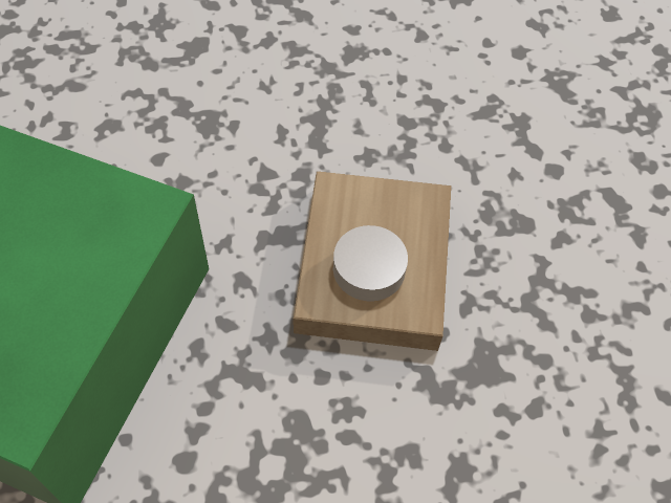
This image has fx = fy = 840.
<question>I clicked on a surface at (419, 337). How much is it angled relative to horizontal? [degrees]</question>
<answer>88</answer>
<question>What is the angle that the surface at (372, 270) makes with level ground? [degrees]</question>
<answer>0</answer>
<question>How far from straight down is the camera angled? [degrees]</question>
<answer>31</answer>
